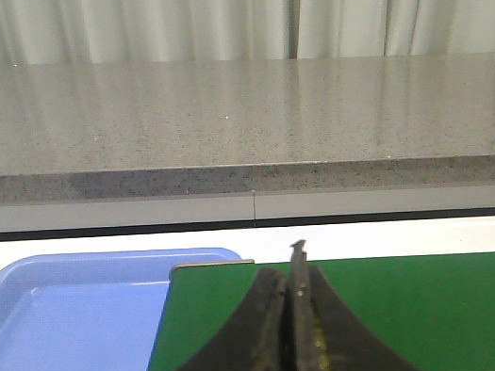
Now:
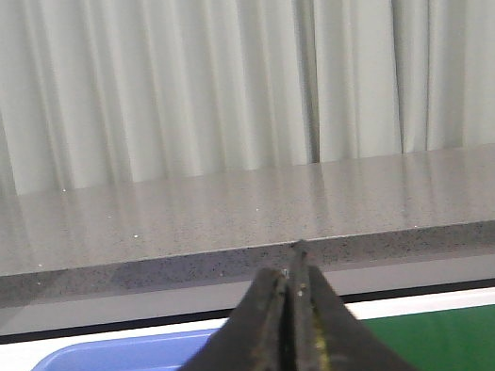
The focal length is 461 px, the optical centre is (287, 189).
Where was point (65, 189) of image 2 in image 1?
[16, 64]
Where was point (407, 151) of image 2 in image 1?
[390, 53]
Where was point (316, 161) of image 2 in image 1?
[293, 57]
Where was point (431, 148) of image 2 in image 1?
[414, 52]
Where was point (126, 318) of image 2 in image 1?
[88, 226]
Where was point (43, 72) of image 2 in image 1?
out of view
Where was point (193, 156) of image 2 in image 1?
[159, 40]
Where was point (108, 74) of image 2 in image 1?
out of view
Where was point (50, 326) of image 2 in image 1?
[7, 229]
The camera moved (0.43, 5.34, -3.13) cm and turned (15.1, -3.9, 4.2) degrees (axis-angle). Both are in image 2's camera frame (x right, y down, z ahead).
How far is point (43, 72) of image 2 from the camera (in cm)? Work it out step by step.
In image 1: out of view, so can't triangulate
Estimated depth ≈ 112.5 cm
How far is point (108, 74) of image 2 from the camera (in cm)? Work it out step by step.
In image 1: out of view, so can't triangulate
Estimated depth ≈ 114.2 cm
